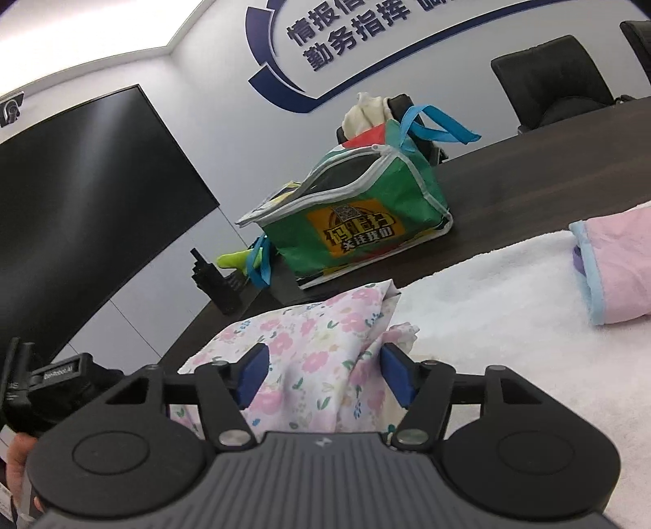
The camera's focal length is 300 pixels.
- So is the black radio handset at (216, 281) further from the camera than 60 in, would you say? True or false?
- False
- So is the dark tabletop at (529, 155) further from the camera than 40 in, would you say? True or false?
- False
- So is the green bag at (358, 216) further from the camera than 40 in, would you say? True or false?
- False
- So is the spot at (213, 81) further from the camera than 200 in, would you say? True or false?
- False
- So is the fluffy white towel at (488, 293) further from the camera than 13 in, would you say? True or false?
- False
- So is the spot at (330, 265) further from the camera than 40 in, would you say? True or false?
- False
